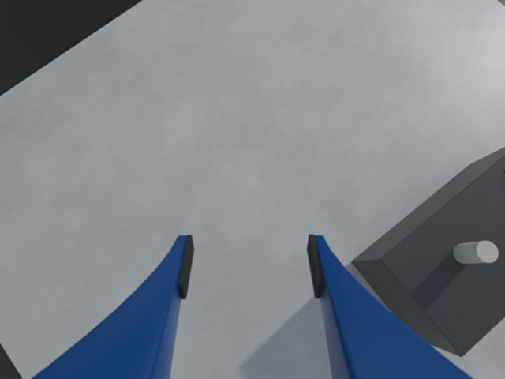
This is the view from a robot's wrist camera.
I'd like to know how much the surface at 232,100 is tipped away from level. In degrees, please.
0°
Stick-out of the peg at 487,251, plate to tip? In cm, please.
1.8 centimeters
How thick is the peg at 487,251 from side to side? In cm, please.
1.0 centimeters
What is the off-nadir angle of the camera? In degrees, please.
14°
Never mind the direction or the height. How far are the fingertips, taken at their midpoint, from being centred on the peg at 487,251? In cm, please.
10.6 centimeters
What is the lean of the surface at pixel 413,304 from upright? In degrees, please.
1°
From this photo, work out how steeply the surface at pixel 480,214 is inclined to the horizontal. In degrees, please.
0°
